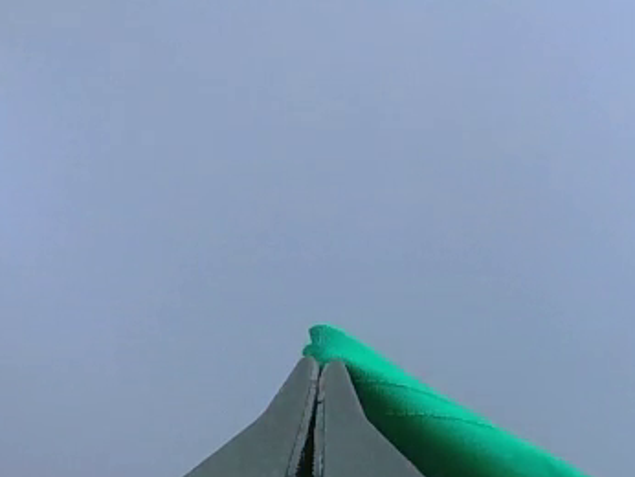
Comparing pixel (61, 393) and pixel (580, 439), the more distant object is pixel (580, 439).
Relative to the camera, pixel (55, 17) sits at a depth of 0.75 metres.
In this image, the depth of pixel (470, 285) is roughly 0.84 metres.
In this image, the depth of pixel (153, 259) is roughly 0.77 metres.
